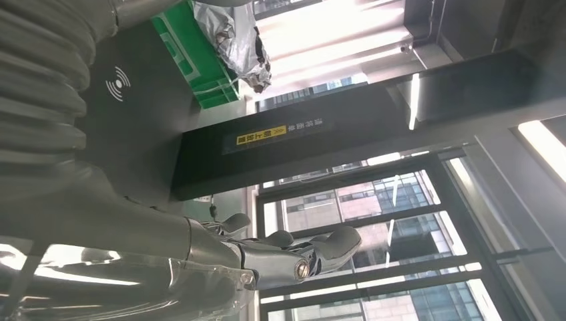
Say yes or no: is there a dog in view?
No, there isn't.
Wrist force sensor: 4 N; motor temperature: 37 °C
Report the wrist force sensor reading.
4 N
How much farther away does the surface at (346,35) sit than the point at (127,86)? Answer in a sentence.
The extra depth of the surface at (346,35) over the point at (127,86) is 302 centimetres.
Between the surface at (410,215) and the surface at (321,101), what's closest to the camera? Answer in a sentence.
Checking the surface at (410,215) against the surface at (321,101), the one with less depth is the surface at (321,101).
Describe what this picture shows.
A grey robotic hand is beside a dark surface holding a green item and a shiny silver package, with a dark panel bearing a yellow label and large windows beyond, all seen at a tilted angle.
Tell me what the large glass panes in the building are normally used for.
They let daylight in and let people see outside.
